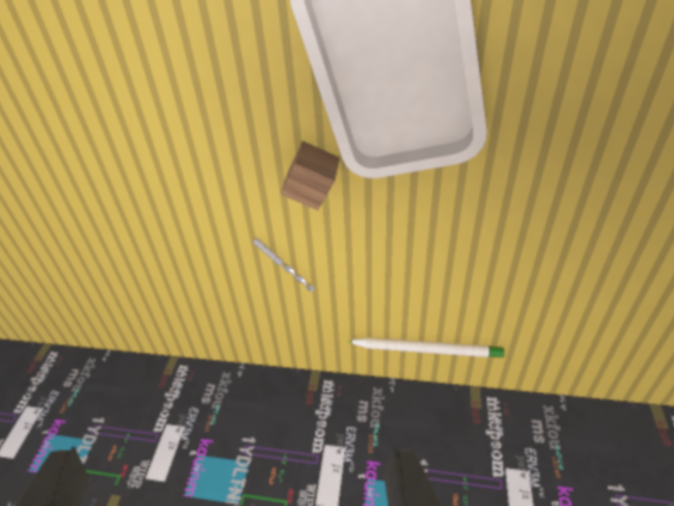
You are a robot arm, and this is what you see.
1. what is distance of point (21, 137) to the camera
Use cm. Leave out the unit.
35.2
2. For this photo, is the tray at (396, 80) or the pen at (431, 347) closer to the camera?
tray
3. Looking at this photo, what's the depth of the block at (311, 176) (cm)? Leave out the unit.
31.3
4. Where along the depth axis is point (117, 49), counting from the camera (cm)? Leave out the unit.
29.9
